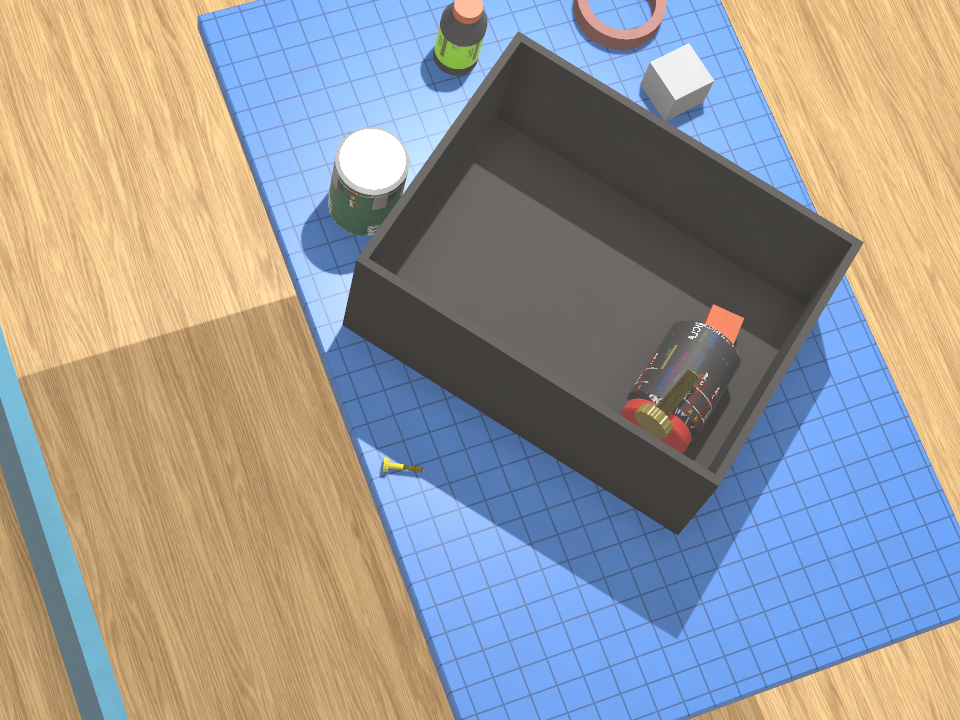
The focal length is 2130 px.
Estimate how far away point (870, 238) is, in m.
3.095
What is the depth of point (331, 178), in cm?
215.8
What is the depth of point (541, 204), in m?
2.239
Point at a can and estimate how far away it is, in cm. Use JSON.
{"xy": [367, 179], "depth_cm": 210.3}
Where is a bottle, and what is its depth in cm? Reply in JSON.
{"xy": [460, 37], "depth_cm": 220.8}
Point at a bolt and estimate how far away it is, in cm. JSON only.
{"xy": [399, 466], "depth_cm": 211.1}
